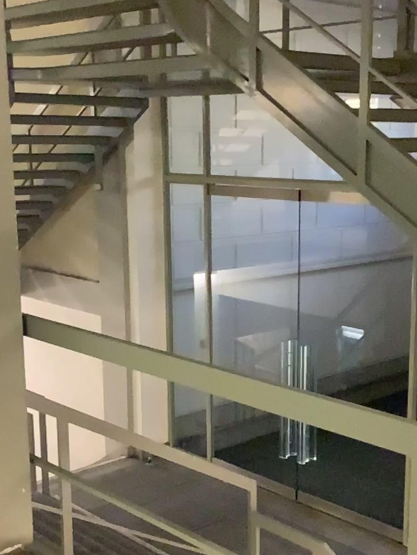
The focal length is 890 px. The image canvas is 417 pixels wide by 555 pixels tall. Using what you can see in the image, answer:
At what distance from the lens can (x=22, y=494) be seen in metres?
3.42

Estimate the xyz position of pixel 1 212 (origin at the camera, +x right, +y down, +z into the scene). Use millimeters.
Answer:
(-717, -226, 3172)

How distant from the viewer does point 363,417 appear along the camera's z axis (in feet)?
6.91

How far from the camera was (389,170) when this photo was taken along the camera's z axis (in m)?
4.58

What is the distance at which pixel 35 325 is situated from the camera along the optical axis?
3.27 m

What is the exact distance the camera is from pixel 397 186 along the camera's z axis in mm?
4530

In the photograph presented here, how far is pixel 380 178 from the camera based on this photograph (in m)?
4.64

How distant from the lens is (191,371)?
262 cm

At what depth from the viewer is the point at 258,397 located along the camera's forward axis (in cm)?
233

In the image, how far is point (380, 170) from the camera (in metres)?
4.64
